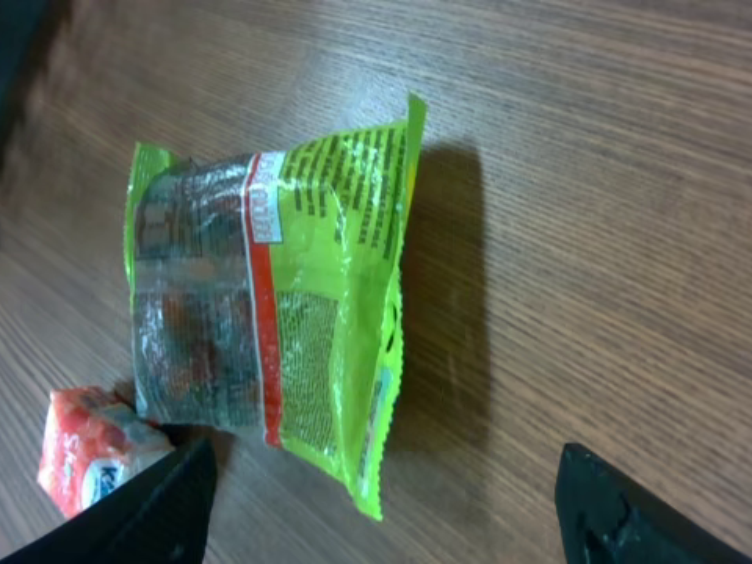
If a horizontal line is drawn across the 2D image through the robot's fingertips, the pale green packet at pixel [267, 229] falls above it.
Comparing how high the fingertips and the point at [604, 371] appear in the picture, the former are lower.
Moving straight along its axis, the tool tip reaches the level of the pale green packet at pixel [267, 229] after 4.6 inches.
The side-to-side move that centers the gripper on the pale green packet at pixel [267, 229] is 1.9 inches to the left.
